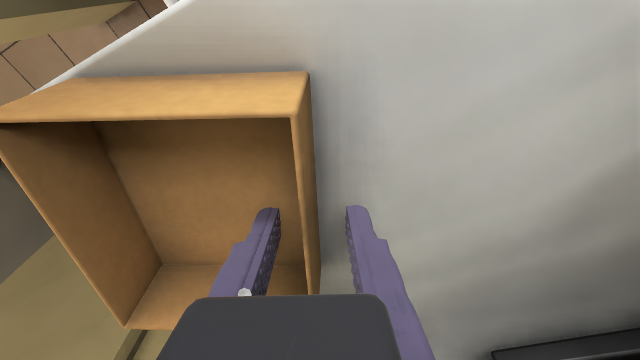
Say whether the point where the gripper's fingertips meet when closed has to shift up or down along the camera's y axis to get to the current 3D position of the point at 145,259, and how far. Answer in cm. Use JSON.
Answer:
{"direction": "down", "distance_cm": 3.6}

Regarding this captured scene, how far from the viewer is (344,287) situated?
0.25 metres

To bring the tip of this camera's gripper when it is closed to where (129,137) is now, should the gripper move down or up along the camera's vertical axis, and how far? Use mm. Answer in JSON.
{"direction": "up", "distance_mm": 47}

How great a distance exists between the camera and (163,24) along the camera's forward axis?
14.9cm

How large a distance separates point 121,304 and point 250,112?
0.17 m

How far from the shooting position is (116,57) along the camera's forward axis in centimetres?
15.9

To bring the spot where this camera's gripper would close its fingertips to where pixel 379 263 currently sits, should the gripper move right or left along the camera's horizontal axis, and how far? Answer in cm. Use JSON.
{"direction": "right", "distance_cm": 2.5}

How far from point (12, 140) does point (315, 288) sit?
164mm

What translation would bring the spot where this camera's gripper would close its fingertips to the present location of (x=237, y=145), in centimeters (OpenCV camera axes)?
(-4.5, -4.2, 1.3)

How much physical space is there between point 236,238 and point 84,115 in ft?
0.42

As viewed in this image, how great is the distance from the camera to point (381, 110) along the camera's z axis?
0.17m

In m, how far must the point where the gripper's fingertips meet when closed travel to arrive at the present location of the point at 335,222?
0.05

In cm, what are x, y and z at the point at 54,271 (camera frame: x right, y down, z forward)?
(-84.1, 29.0, 97.2)

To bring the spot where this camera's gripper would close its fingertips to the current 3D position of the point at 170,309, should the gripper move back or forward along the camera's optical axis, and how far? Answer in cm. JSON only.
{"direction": "forward", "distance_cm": 4.5}

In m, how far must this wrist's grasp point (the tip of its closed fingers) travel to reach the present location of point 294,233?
0.06

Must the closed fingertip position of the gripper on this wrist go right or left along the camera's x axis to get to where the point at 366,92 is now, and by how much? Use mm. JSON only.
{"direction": "right", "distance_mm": 28}

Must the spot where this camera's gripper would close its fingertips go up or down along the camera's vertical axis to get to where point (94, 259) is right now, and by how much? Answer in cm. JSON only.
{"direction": "down", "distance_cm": 2.4}

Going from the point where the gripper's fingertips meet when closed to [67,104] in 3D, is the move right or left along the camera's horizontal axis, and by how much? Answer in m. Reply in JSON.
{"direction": "left", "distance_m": 0.102}

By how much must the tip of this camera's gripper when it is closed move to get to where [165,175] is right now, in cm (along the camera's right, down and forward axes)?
(-9.5, -2.5, 2.8)

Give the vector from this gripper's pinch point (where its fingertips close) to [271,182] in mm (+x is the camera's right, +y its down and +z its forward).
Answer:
(-27, -20, 27)
